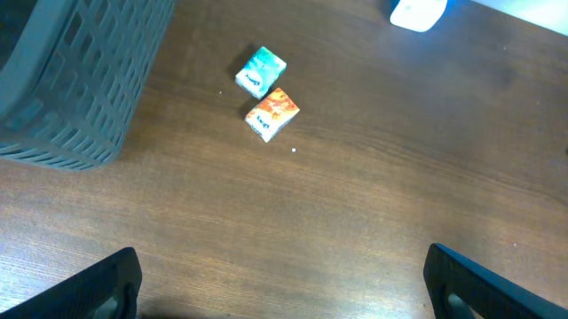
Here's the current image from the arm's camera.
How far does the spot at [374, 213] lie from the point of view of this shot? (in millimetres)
approximately 477 millimetres
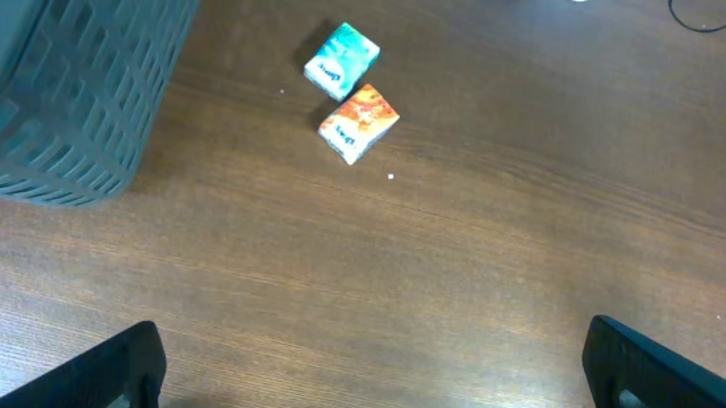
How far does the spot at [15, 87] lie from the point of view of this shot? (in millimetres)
approximately 215 millimetres
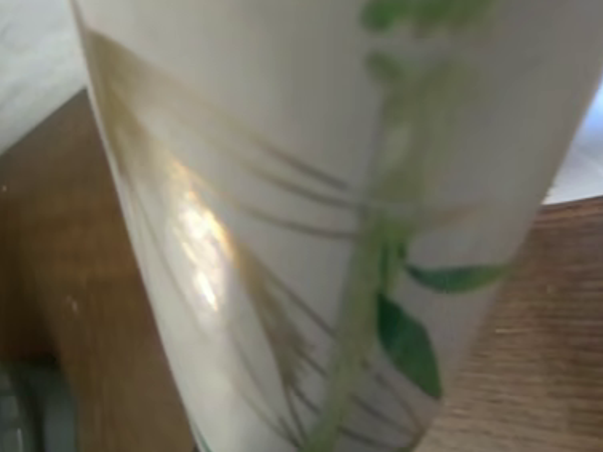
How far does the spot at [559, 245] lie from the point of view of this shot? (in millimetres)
approximately 160 millimetres
